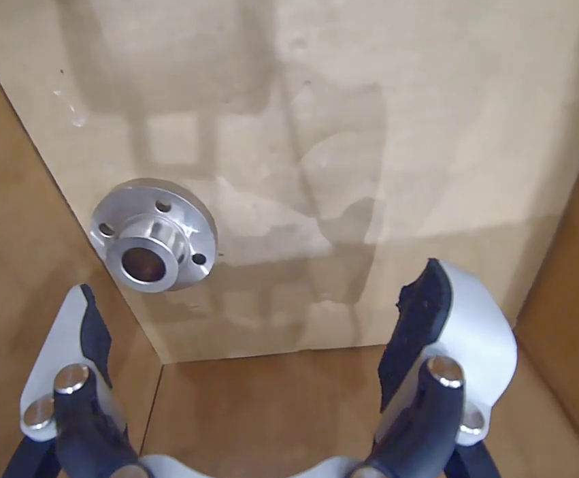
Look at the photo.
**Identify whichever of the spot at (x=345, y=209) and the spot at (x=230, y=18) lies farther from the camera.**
the spot at (x=345, y=209)

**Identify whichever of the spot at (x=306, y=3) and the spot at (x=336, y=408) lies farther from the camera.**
the spot at (x=336, y=408)

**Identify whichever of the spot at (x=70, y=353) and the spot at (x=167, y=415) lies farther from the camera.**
the spot at (x=167, y=415)

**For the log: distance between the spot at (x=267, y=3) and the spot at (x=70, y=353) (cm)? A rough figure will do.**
12 centimetres

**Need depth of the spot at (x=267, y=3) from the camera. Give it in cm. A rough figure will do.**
10 centimetres

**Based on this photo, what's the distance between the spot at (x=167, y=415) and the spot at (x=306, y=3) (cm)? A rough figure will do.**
20 centimetres

